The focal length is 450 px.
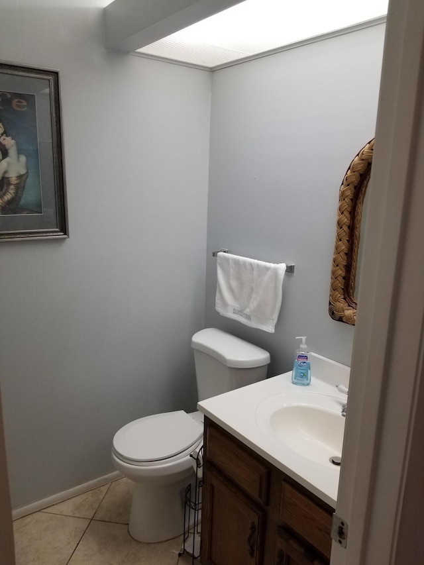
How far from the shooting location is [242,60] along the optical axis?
208 cm

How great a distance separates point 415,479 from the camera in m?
0.73

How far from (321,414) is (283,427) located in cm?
15

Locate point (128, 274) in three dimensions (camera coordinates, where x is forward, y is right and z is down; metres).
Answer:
(2.25, -0.42, -0.04)

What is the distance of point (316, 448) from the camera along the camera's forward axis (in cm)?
162

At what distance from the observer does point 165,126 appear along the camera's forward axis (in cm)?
220

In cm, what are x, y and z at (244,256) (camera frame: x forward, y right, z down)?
(223, 16, -13)

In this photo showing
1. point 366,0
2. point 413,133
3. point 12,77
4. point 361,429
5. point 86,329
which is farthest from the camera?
point 86,329

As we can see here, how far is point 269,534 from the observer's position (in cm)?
144

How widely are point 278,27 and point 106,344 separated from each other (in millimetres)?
1598

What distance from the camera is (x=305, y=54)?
5.91 feet

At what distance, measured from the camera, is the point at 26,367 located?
6.69 ft

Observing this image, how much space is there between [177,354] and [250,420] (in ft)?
3.36

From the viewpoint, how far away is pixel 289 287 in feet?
6.60

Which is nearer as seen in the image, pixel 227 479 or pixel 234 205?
pixel 227 479

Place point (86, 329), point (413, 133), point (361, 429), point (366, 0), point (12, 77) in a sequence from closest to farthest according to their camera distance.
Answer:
point (413, 133) < point (361, 429) < point (366, 0) < point (12, 77) < point (86, 329)

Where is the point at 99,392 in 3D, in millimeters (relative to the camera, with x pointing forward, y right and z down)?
(2281, -576, 560)

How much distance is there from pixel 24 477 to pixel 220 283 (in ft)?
4.33

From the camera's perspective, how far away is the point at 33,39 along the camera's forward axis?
1786 mm

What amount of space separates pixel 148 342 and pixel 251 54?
4.89ft

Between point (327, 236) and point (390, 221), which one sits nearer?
point (390, 221)

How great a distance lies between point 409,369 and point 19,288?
67.1 inches
